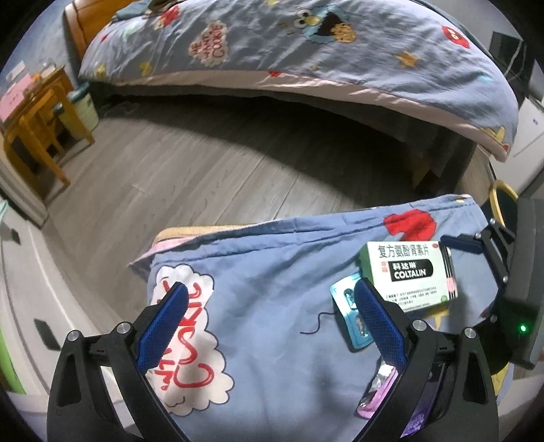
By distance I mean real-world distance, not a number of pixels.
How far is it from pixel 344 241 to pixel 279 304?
0.089m

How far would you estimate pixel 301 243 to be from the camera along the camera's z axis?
0.199 meters

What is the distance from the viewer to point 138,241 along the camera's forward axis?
460 millimetres

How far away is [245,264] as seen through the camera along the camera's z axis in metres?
0.184

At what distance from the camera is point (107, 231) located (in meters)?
0.472

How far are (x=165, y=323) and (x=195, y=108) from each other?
90.3 cm

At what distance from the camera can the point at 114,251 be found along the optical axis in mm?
444

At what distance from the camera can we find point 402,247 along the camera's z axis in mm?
177

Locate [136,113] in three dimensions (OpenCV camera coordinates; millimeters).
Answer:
(-690, -566, 784)

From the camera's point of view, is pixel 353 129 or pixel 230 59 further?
pixel 353 129

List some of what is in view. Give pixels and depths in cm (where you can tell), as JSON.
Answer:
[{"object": "blue cartoon cloth", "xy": [272, 340], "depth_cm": 16.3}, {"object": "blister pack", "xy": [350, 316], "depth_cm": 16.6}, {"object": "wooden table", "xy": [37, 115]}, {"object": "matching duvet", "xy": [306, 51], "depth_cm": 35.8}]

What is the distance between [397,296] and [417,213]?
128 millimetres

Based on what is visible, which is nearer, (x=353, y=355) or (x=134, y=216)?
(x=353, y=355)

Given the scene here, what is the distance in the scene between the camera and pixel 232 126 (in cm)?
67.3

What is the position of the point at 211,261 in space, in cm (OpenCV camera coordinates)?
(-5.8, 3.5, 19.2)

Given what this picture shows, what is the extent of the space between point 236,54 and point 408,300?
0.632m

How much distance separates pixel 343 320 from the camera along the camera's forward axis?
6.73 inches

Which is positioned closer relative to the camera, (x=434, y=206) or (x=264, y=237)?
(x=264, y=237)
